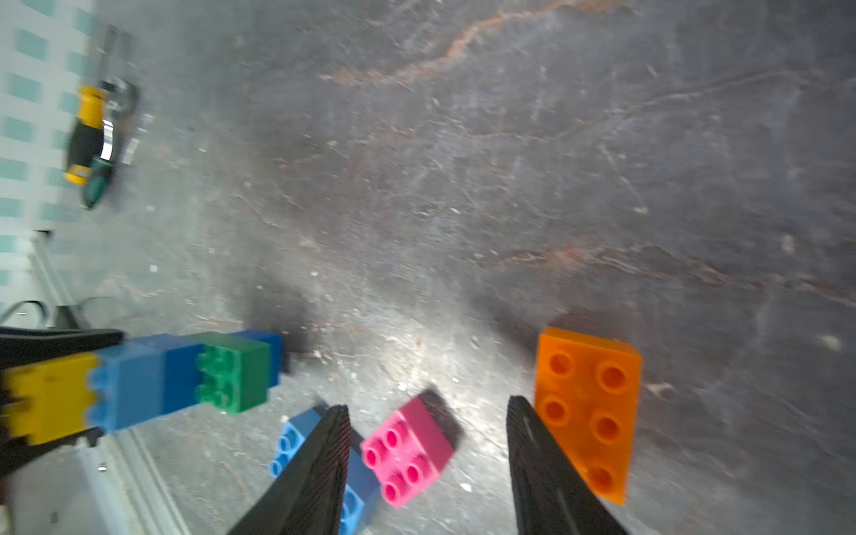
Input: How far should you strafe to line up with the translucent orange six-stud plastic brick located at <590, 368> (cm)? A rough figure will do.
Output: 6 centimeters right, more or less.
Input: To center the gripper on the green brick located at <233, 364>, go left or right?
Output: I'm going with left.
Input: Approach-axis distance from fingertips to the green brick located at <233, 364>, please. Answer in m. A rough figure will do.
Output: 0.06 meters ahead.
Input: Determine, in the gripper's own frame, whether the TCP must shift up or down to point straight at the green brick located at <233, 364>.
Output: It's down.
